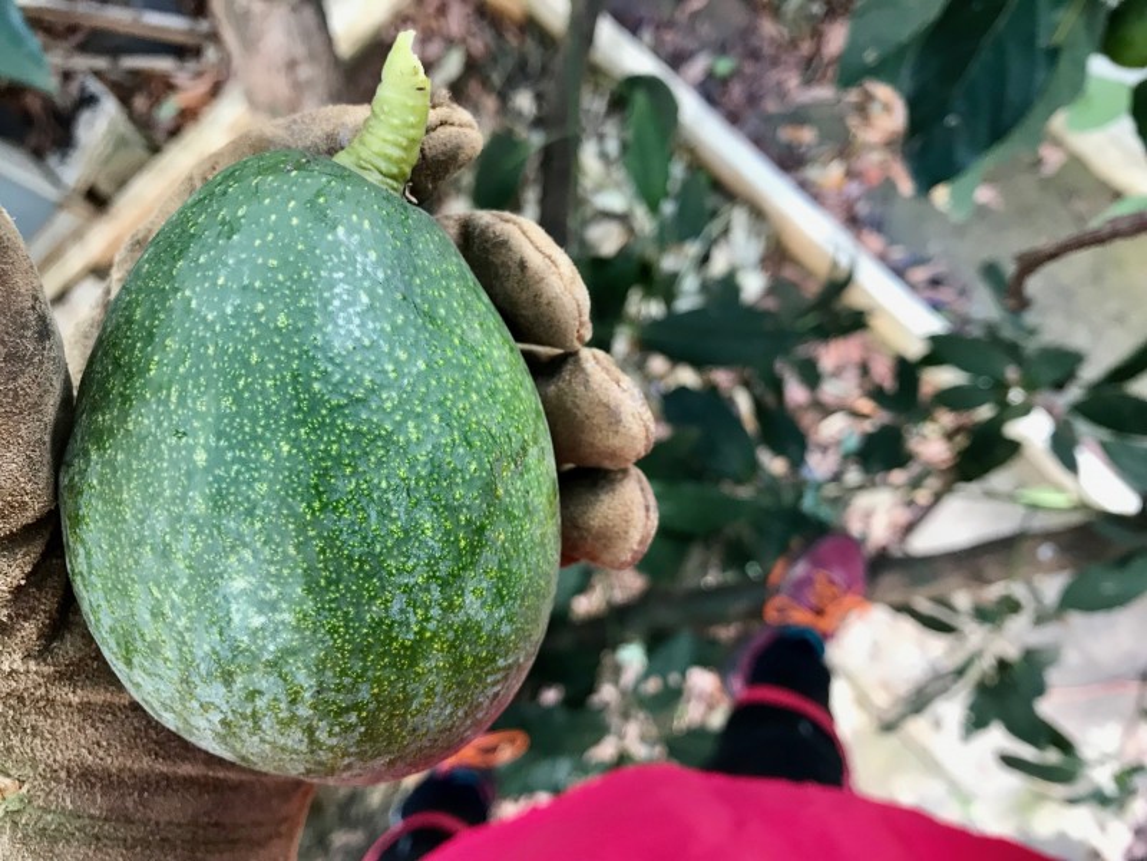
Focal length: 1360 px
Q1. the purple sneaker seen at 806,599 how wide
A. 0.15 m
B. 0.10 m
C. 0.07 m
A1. B.

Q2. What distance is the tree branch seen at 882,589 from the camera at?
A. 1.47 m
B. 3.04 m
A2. A.

